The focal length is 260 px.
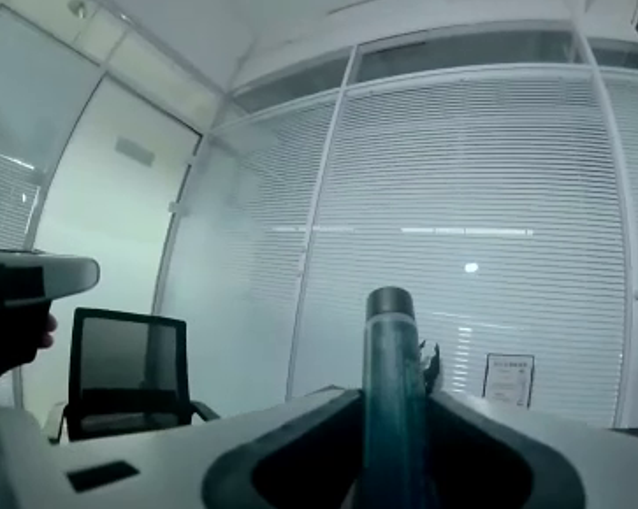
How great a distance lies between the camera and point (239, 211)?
1.628m

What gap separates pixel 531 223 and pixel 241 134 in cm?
190.2

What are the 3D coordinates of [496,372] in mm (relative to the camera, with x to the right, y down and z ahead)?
(494, 350, 607)

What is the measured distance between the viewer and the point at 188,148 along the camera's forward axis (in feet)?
6.872

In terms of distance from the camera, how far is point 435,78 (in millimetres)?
1096

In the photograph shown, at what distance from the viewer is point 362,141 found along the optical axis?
1.239 metres

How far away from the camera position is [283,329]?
1.219 m

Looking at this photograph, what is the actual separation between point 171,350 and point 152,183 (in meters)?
1.386

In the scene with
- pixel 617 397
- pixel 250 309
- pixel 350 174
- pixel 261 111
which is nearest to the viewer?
pixel 617 397

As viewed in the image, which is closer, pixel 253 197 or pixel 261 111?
pixel 253 197

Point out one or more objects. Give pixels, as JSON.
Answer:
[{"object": "dark tube", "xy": [387, 402]}]

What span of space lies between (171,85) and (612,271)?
2933 mm

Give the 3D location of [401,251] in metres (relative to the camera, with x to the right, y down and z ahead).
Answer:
(0.316, -0.011, 0.991)

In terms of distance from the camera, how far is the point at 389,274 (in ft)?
3.268

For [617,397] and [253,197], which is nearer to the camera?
[617,397]

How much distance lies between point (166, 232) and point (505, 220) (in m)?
2.223

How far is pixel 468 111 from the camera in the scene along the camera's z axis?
969 mm

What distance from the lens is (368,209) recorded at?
1123mm
